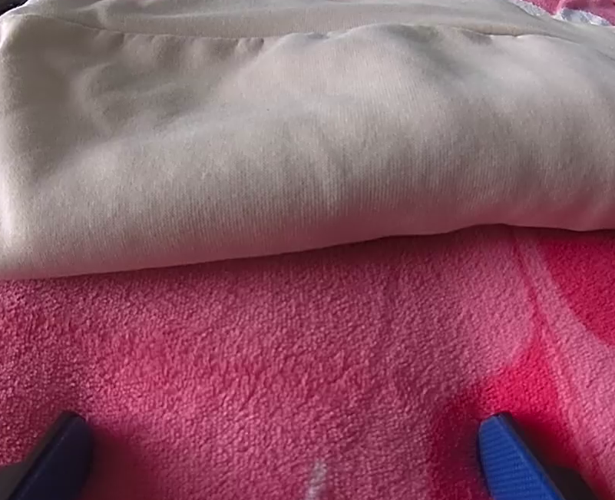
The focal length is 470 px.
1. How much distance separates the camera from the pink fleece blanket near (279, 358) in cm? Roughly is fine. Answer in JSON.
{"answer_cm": 12}
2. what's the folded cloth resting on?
It's resting on a fuzzy pink blanket or similar fleecy fabric.
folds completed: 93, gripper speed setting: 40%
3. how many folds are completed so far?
93 folds have been completed.
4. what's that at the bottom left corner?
It's a blue-padded gripper fingertip.
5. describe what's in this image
A folded piece of cream fabric lies on a fuzzy pink surface, with two blue gripper tips showing at the bottom corners.
